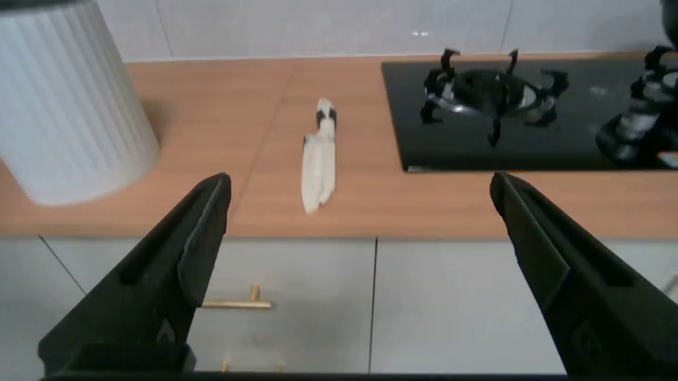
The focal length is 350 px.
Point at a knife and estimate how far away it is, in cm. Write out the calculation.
Position in the image: (319, 168)
Opposite edges: (304, 155), (335, 156)
Span in pixels = √((335 − 304)² + (156 − 155)²) = 31 px
Actual span ≈ 3.8 cm
Distance = focal length × actual span ÷ span in pixels = 350 × 3.8 ÷ 31 = 42.9 cm
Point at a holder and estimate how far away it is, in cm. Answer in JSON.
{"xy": [69, 101], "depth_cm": 34.1}
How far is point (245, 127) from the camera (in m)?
0.489
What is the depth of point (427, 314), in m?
0.530
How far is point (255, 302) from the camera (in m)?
0.469
